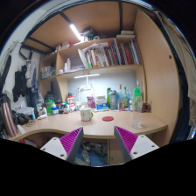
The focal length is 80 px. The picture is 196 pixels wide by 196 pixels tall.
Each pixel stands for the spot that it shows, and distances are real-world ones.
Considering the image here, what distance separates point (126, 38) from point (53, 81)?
1.274 metres

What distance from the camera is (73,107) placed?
0.898 meters

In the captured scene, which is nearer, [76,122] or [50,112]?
[76,122]

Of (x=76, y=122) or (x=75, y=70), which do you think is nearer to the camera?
(x=76, y=122)

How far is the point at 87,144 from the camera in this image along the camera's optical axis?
1.190 meters

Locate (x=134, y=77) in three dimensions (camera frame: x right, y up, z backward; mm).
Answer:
(529, 295, -1005)

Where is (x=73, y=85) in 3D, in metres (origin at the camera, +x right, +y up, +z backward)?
(-0.395, 0.195, -1.159)

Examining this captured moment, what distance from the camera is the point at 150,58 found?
0.452 meters

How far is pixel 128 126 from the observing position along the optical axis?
42.2 centimetres

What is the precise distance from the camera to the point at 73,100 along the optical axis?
1.009 metres

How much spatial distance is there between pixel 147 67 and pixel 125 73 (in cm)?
46.1

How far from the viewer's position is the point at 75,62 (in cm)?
109.5

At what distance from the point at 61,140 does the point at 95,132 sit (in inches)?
13.44

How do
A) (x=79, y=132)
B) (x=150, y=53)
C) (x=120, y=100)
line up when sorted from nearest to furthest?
(x=79, y=132)
(x=150, y=53)
(x=120, y=100)

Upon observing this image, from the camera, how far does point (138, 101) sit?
36.3cm

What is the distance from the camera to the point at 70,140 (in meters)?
0.092

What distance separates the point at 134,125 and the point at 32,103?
1.083 meters

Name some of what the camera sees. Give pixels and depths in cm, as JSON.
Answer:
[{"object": "green bottle", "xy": [136, 99], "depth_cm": 36.8}, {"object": "desk", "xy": [96, 128], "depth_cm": 45.3}, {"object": "cup", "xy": [88, 114], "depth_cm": 57.7}]
